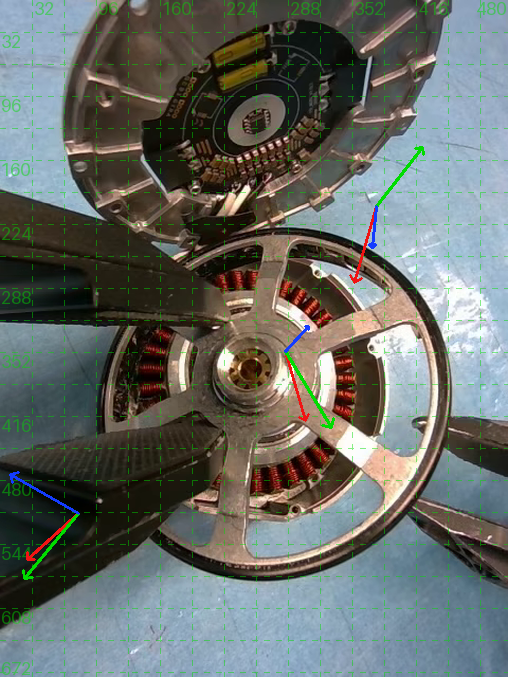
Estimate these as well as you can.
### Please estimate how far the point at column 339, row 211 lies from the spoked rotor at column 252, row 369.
134 millimeters

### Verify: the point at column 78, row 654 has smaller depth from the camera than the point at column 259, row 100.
No

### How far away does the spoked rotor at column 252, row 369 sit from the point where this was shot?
106 millimeters

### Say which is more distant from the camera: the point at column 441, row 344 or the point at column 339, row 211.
The point at column 339, row 211

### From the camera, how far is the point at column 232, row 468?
113 millimeters

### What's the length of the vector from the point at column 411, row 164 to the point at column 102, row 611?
257 millimeters

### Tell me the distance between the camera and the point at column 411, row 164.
237 millimeters

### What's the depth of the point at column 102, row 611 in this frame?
132 millimeters

